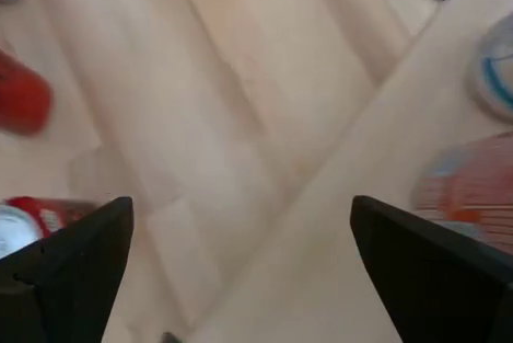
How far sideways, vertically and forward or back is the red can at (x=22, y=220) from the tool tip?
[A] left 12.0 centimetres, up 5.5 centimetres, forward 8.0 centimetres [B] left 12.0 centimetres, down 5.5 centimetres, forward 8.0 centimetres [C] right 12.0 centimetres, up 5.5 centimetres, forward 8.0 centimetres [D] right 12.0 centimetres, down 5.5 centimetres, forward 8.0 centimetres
B
